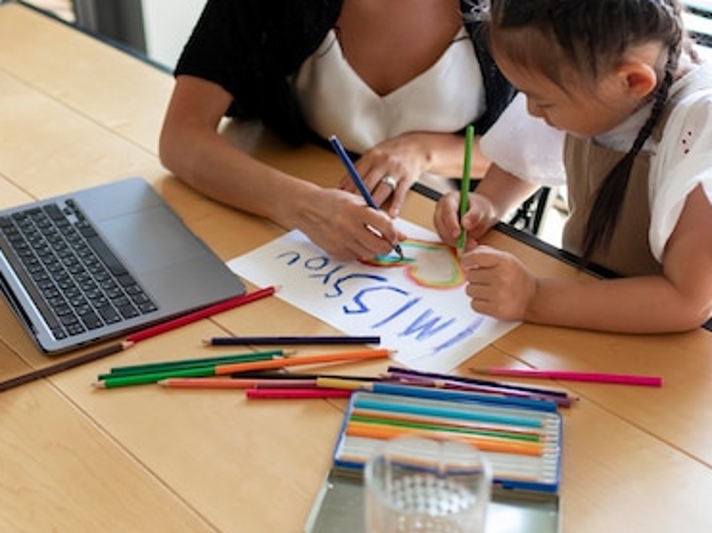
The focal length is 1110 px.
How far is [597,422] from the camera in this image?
1.05m

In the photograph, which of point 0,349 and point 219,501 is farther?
point 0,349

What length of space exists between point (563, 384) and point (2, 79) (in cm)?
119

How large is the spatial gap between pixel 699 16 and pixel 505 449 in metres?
1.33

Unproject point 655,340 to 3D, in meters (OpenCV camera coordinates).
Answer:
(0.31, 0.08, 1.16)

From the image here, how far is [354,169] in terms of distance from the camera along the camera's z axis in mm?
1411

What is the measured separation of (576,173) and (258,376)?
1.69 feet

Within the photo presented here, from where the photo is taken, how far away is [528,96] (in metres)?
1.23

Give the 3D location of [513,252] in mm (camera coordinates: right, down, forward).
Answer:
(189, -17, 1333)

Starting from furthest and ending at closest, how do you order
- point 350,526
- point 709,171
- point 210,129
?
point 210,129, point 709,171, point 350,526

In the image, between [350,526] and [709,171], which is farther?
[709,171]

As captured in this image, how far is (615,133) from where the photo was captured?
4.21 ft

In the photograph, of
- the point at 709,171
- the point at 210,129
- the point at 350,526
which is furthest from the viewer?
the point at 210,129

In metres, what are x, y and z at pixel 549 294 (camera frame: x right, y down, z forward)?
(0.21, 0.03, 1.19)

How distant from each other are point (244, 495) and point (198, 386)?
0.57 ft

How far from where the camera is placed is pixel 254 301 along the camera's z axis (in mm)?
1258

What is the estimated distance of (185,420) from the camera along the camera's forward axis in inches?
42.3

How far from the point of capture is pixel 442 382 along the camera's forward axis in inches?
42.9

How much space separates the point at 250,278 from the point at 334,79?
0.41m

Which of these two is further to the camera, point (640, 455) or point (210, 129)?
point (210, 129)

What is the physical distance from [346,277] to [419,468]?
0.47m

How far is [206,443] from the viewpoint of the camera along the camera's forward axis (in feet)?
3.42

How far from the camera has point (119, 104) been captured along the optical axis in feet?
5.77
